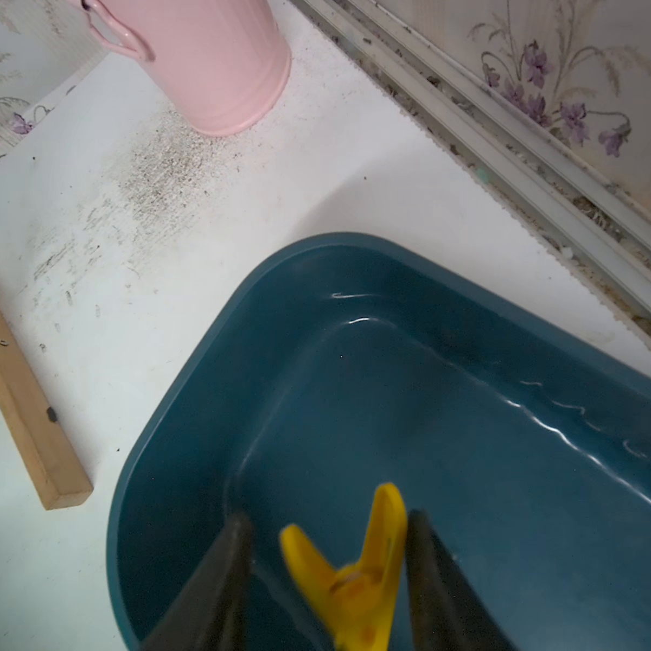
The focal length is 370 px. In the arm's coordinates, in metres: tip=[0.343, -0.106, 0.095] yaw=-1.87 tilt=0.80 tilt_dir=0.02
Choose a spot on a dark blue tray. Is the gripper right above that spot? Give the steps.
Dark blue tray: at (629, 525)
Spot straight below the gripper: (381, 491)
Offset right in the image ≈ 0.095 m
Offset up in the image ≈ -0.007 m
Image right, in the arm's axes = (cos(yaw), sin(yaw)) = (cos(-1.87), sin(-1.87)) = (-0.295, -0.956)
Image up, in the arm's axes = (-sin(yaw), cos(yaw)) = (0.956, -0.295)
Move = offset right × image right + offset up × image up = 0.095 × (-0.295, -0.956) + (-0.007) × (0.956, -0.295) = (-0.035, -0.089) m
Goal = tip + move = (0.343, -0.106) + (-0.035, -0.089) = (0.308, -0.195) m
Length of the move = √((-0.035)² + (-0.089)²) = 0.096 m
Lined up (within 0.02 m)? 0.096 ≥ 0.02, so no
